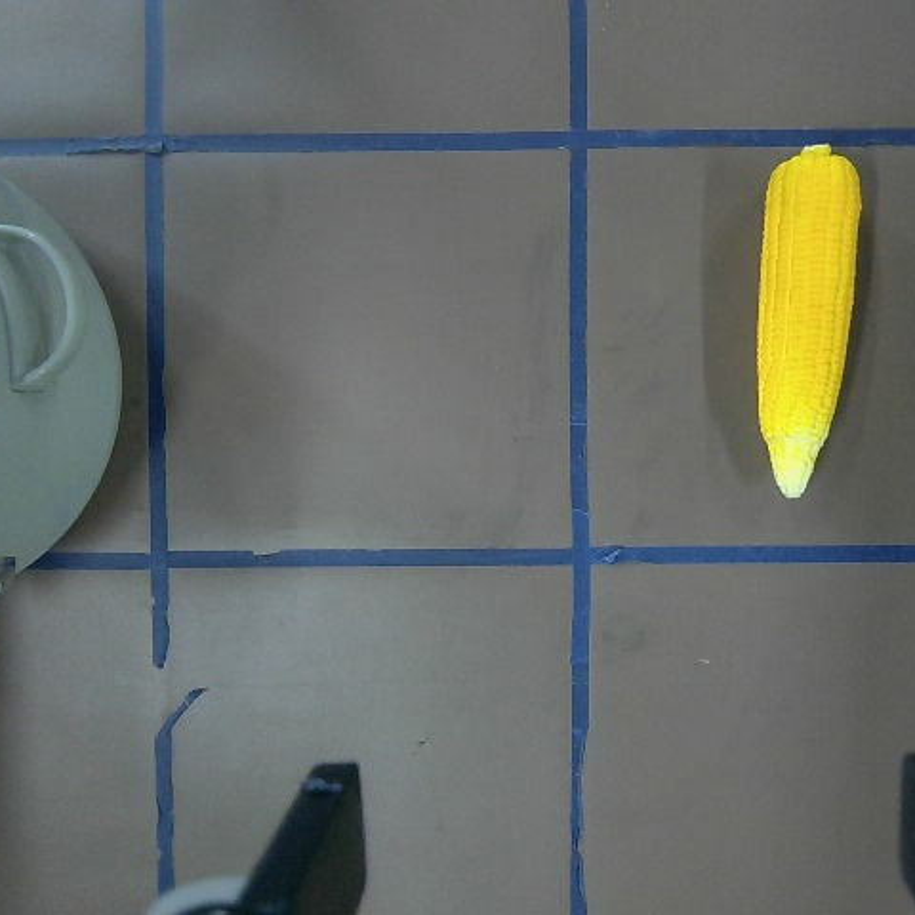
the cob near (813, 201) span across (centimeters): 4.6
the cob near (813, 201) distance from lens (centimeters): 45.9
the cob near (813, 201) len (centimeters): 18.7
